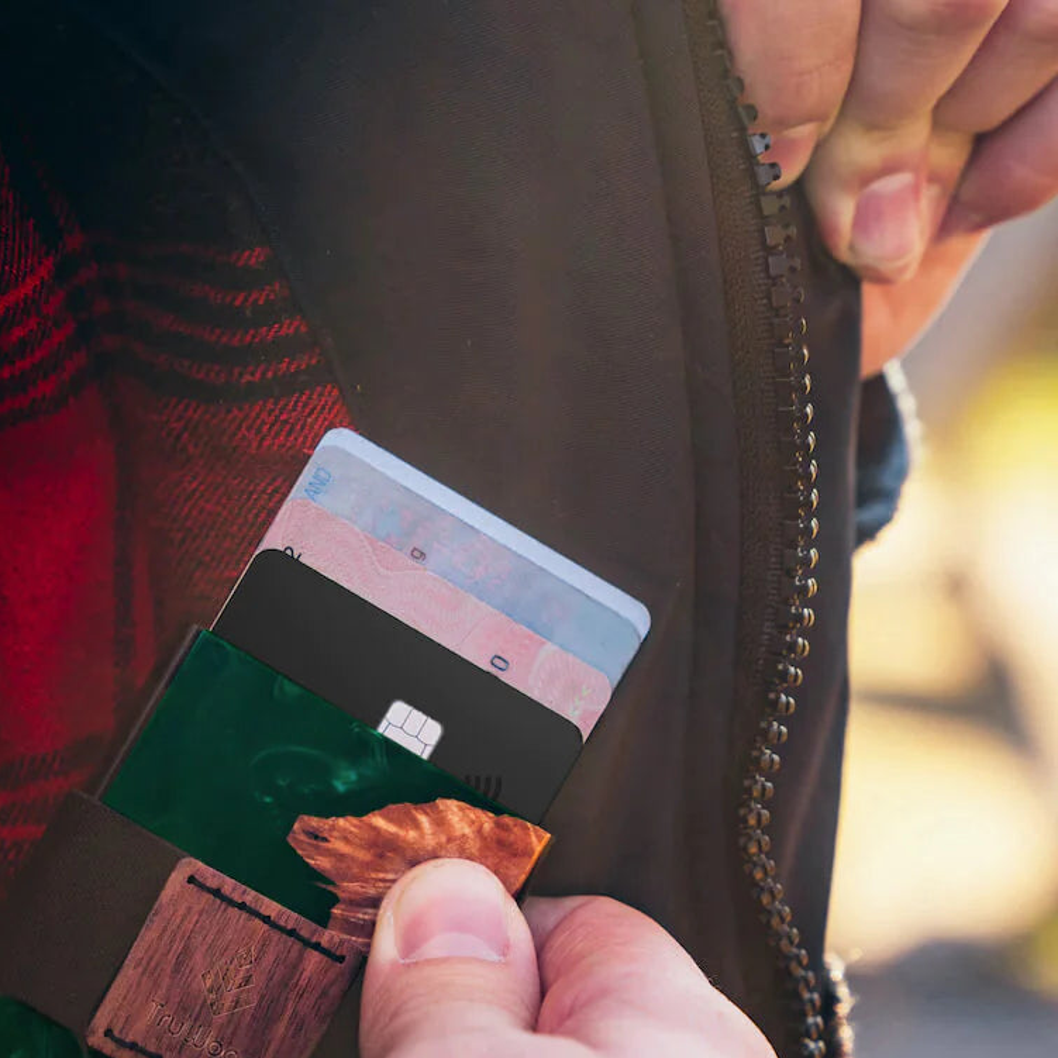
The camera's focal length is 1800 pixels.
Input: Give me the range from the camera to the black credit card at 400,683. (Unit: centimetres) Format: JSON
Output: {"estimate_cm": 25.6}
